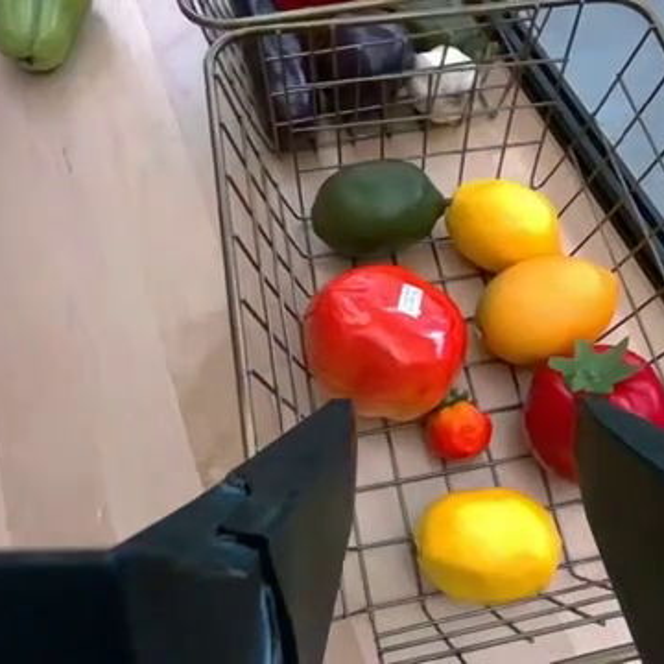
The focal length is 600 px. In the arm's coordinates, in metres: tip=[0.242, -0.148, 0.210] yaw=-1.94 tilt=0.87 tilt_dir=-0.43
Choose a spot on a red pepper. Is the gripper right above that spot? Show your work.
Red pepper: pixel (384, 340)
Where the gripper would land: (393, 579)
Offset right in the image ≈ -0.008 m
Offset up in the image ≈ 0.096 m
Image right, in the arm's axes = (cos(yaw), sin(yaw)) = (cos(-1.94), sin(-1.94)) = (-0.361, -0.933)
Image up, in the arm's axes = (-sin(yaw), cos(yaw)) = (0.933, -0.361)
Move = offset right * image right + offset up * image up = -0.008 * (-0.361, -0.933) + 0.096 * (0.933, -0.361) = (0.092, -0.027) m
New position = tip + move = (0.242, -0.148) + (0.092, -0.027) = (0.334, -0.175) m
Distance to move = sqrt(0.092^2 + (-0.027)^2) = 0.096 m
Lined up (within 0.02 m)? 0.096 >= 0.02, so no
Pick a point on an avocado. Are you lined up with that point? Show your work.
Avocado: pixel (377, 205)
Where the gripper would land: (393, 579)
Offset right in the image ≈ -0.014 m
Offset up in the image ≈ 0.189 m
Image right, in the arm's axes = (cos(yaw), sin(yaw)) = (cos(-1.94), sin(-1.94)) = (-0.361, -0.933)
Image up, in the arm's axes = (-sin(yaw), cos(yaw)) = (0.933, -0.361)
Move = offset right * image right + offset up * image up = -0.014 * (-0.361, -0.933) + 0.189 * (0.933, -0.361) = (0.181, -0.055) m
New position = tip + move = (0.242, -0.148) + (0.181, -0.055) = (0.423, -0.203) m
Distance to move = sqrt(0.181^2 + (-0.055)^2) = 0.189 m
Lined up (within 0.02 m)? 0.189 >= 0.02, so no
